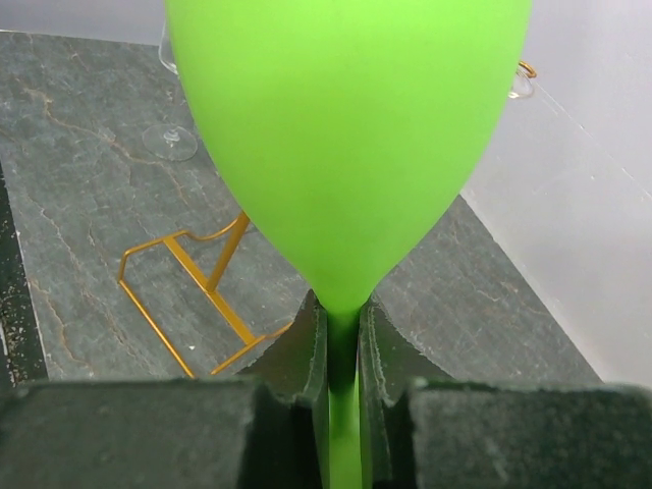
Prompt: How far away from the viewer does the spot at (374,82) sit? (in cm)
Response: About 7.5 centimeters from the camera.

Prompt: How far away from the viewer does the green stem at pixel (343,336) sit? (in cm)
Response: About 9.9 centimeters from the camera.

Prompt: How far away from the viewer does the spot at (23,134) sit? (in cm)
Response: About 54.9 centimeters from the camera.

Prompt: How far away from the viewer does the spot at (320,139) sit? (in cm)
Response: About 8.1 centimeters from the camera.

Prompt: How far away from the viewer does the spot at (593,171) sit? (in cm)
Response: About 66.2 centimeters from the camera.

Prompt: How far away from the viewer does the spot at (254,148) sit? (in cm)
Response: About 8.6 centimeters from the camera.

